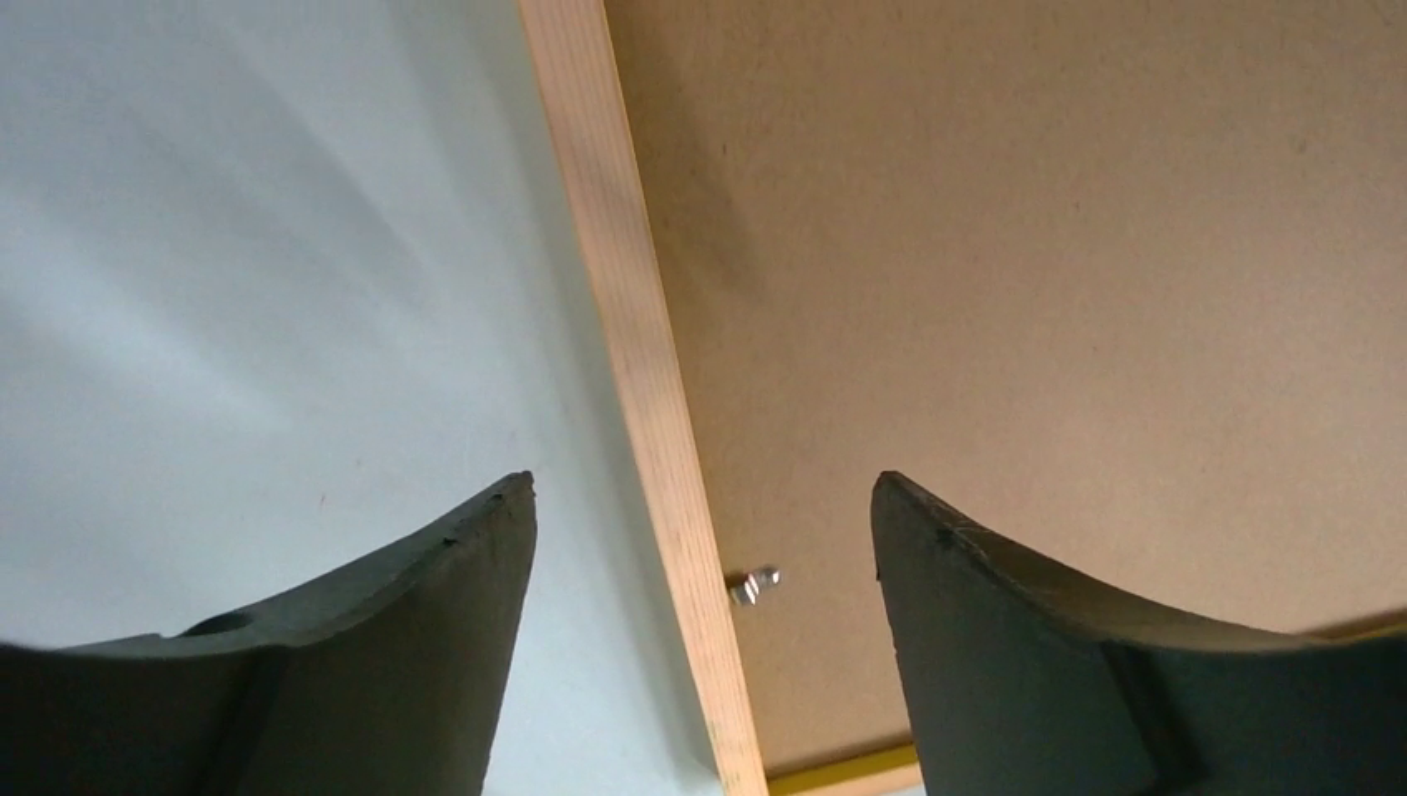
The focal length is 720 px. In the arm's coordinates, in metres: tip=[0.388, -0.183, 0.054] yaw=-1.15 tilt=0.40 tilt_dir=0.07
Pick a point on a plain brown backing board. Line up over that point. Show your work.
Plain brown backing board: at (1027, 216)
Where the gripper would land: (684, 419)
Error right in the image: about 0.085 m
Error up in the image: about 0.044 m
Image right, in the arm's axes = (cos(yaw), sin(yaw)) = (cos(-1.15), sin(-1.15)) = (0.408, -0.913)
Image up, in the arm's axes = (-sin(yaw), cos(yaw)) = (0.913, 0.408)
Move = error right * image right + error up * image up = 0.085 * (0.408, -0.913) + 0.044 * (0.913, 0.408) = (0.075, -0.060) m
Target = tip + move = (0.388, -0.183) + (0.075, -0.060) = (0.463, -0.243) m
Distance to move = sqrt(0.075^2 + (-0.060)^2) = 0.096 m
Already lined up (within 0.02 m)? 0.096 >= 0.02, so no
